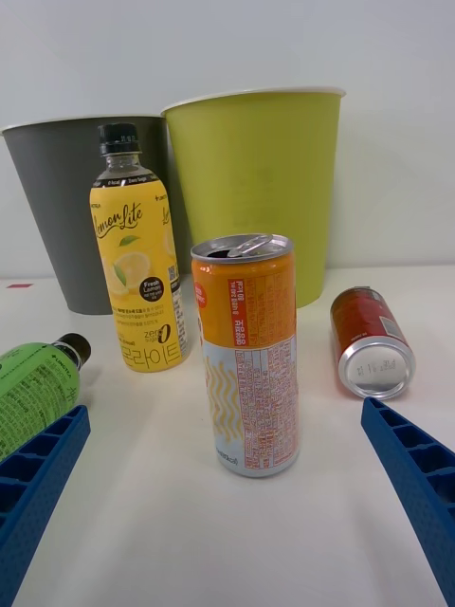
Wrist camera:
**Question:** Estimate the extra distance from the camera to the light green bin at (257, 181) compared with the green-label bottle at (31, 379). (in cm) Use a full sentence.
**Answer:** Relative to the camera, the light green bin at (257, 181) is deeper than the green-label bottle at (31, 379) by 13.3 cm.

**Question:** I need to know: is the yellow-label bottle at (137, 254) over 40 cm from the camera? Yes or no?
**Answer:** No.

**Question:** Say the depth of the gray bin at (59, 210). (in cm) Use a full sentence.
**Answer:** Along the camera's viewing axis, the gray bin at (59, 210) is 41.9 cm out.

